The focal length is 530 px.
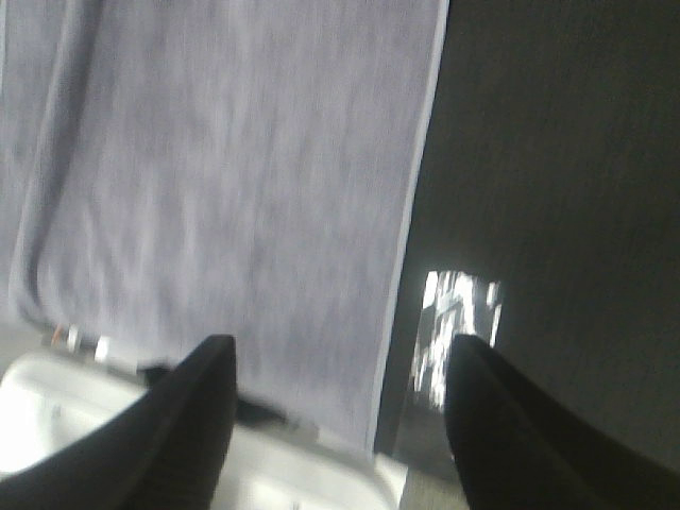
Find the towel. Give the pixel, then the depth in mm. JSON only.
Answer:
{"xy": [235, 159], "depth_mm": 342}

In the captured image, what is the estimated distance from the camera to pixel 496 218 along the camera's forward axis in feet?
1.014

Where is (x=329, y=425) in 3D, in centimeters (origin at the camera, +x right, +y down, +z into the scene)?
(-0.7, 12.1, 34.2)

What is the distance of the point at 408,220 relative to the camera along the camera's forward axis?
32.0cm

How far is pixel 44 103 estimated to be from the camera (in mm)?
369

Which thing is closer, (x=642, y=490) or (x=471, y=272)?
(x=642, y=490)

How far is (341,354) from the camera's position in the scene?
0.335 meters

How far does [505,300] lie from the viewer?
1.021 feet

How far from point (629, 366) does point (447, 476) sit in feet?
0.405

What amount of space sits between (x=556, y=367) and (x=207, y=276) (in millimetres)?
221

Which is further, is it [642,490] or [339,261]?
[339,261]

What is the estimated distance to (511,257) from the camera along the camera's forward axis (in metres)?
0.309

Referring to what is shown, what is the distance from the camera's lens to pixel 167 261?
0.357 meters

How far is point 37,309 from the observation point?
38.3 cm

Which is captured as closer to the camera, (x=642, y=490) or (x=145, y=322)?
(x=642, y=490)

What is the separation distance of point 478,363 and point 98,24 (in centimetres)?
35.6

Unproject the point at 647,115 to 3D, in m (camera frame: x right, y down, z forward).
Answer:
(0.165, -0.065, 0.289)

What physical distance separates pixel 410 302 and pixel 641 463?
25.2cm
